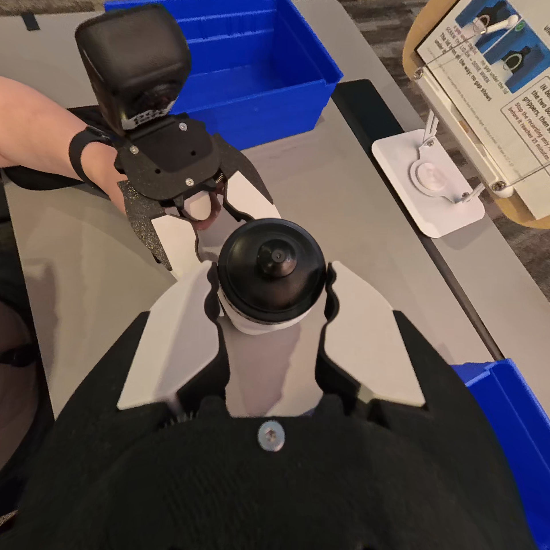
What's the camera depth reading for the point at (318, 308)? 34.9 cm
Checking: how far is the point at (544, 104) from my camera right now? 25.4 cm
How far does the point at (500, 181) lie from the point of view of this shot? 28.1 cm
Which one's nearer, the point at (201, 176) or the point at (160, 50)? the point at (160, 50)
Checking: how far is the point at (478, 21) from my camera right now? 27.8 cm
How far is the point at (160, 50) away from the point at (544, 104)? 38.8 cm
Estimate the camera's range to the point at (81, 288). 30.4 cm
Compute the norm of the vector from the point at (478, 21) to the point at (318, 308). 40.6 cm
